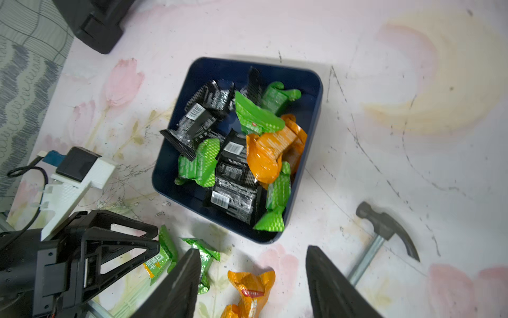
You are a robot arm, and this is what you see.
Which is closer to the hand's fingertips, the hammer at (385, 222) or the navy storage box at (286, 75)?
the hammer
Q: how far are the fingertips from the orange packet at (249, 289)? Round it. Write numbers in words.
fifteen centimetres
